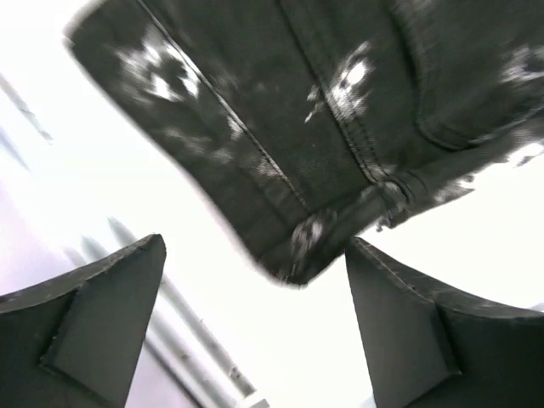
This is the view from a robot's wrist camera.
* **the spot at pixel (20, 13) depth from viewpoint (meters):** 0.181
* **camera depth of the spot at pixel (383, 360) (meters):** 0.102
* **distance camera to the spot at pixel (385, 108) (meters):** 0.200
